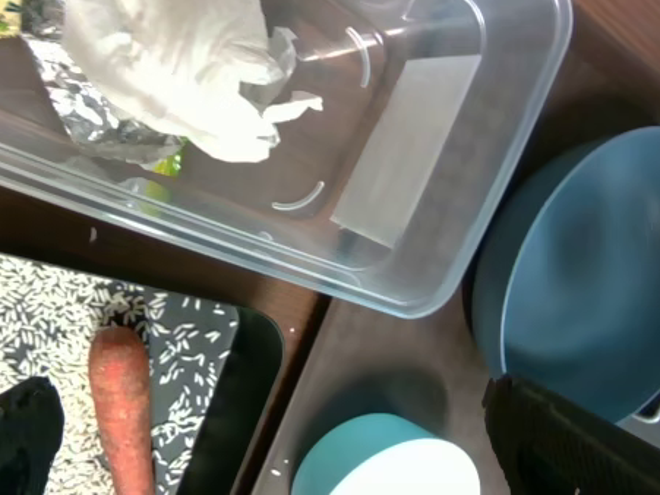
Of the carrot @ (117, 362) and the light-blue bowl @ (603, 261), the one closer to the gripper's fingertips is the carrot.
